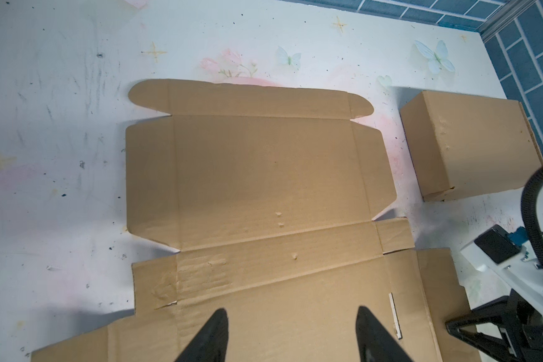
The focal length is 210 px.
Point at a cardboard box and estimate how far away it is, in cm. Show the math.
Position in the image: (475, 151)
Opposite edges: (463, 94), (482, 194)
Size in pixels = sqrt((482 - 463)^2 + (194 - 94)^2) = 102 px
Actual size: about 17.3 cm
Distance = focal length * actual size / size in pixels = 210 * 17.3 / 102 = 35.6 cm
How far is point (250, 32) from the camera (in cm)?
34.1
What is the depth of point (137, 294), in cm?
20.9
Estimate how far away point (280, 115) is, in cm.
31.9
